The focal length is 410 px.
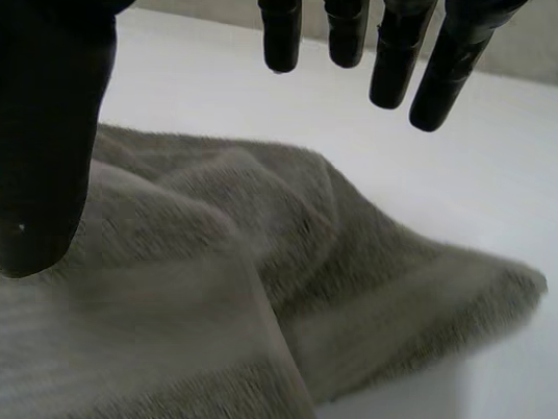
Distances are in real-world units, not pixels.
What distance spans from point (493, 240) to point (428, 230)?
58 millimetres

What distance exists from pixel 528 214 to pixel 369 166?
15.7 centimetres

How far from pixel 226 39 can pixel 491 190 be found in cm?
51.6

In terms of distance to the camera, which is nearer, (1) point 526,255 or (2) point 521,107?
(1) point 526,255

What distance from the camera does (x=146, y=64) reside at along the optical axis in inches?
23.69

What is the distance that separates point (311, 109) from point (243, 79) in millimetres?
123

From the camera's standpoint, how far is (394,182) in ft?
1.366

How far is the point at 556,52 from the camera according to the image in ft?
1.935

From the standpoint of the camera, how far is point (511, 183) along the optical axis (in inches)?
16.88

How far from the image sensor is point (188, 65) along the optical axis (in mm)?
601

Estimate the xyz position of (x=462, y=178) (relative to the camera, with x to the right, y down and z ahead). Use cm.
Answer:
(19.0, -3.2, 43.2)

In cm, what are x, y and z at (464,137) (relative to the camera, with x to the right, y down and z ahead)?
(21.7, -8.5, 48.7)

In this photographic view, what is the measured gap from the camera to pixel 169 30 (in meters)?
0.769

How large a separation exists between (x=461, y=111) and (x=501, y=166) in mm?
117

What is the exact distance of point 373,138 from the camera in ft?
1.522

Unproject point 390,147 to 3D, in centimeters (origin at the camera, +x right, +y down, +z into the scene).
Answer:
(12.3, -6.8, 45.6)

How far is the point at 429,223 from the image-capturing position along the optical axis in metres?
0.385

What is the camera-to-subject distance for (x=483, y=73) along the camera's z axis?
0.632 metres

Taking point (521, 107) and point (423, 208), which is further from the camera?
point (521, 107)

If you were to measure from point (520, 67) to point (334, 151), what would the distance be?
37.8cm
